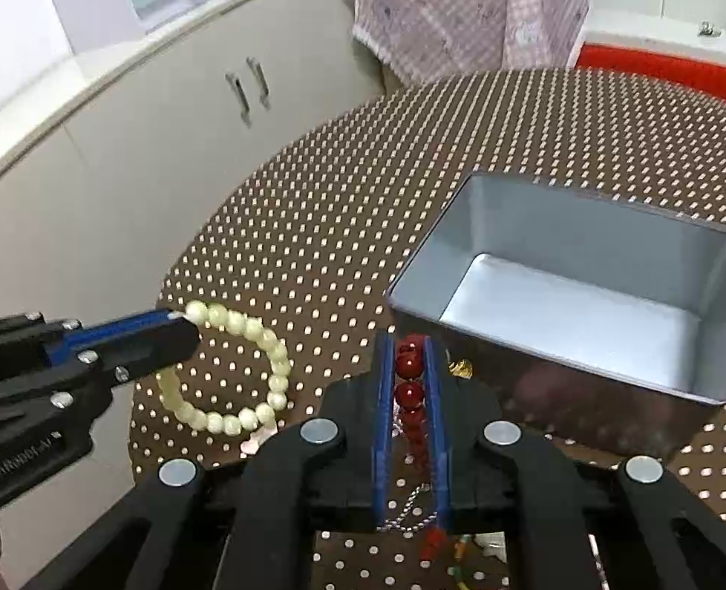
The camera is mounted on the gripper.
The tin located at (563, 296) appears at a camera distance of 24.0cm.
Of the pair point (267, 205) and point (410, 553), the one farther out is point (267, 205).
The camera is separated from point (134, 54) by 62.7cm.
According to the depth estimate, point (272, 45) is 87.3cm from the camera.
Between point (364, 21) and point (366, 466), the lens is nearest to point (366, 466).
